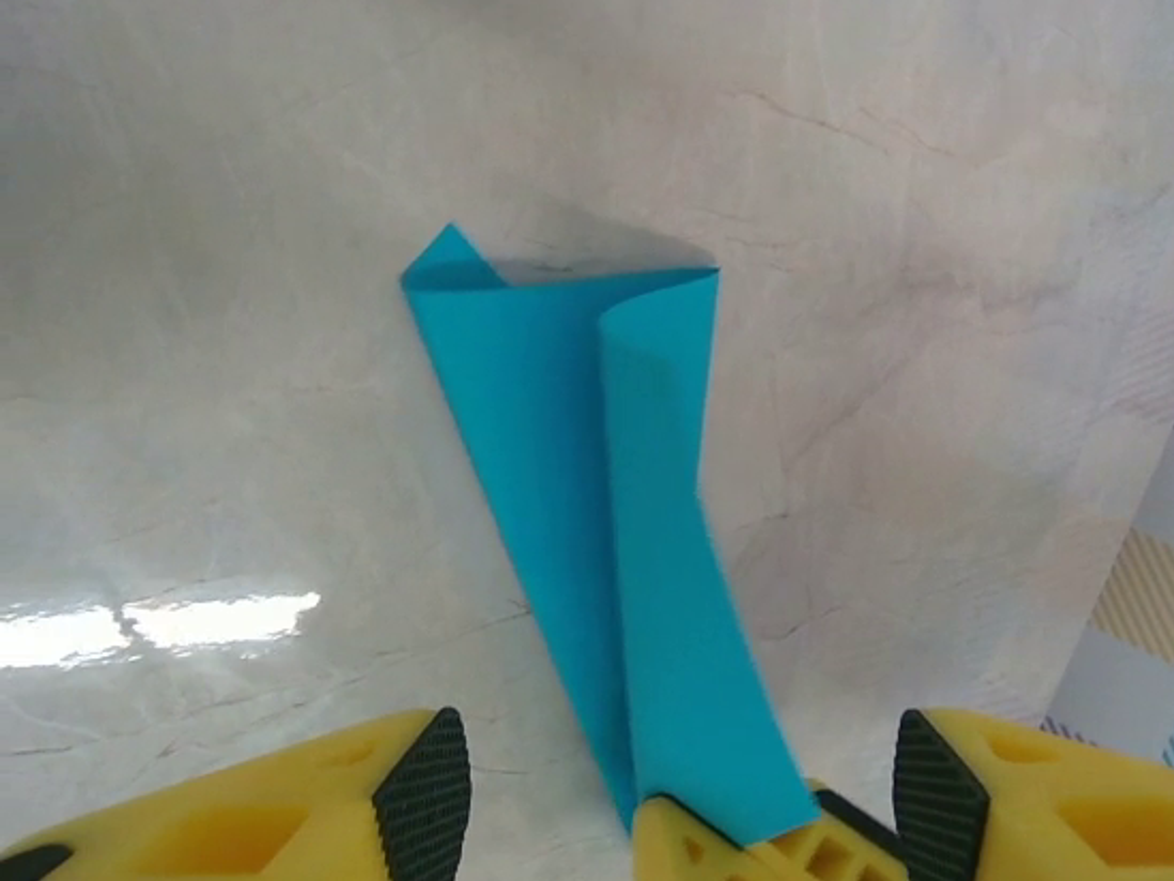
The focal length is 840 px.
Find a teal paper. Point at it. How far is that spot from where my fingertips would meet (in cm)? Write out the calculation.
Where the fingertips would meet: pixel (679, 752), depth ≈ 9.3 cm
Teal paper: pixel (572, 379), depth ≈ 17.5 cm
Ahead = object depth − fingertip depth = 17.5 − 9.3 = 8.2 cm
Right of the fingertips ≈ -2.2 cm
Down from the fingertips ≈ -4.7 cm
Straight-line distance = √(ahead² + right² + down²) = √(8.2² + (-2.2)² + (-4.7)²) = 9.7 cm
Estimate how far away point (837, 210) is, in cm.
22.4
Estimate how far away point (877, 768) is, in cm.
41.2
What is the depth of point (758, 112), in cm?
19.0
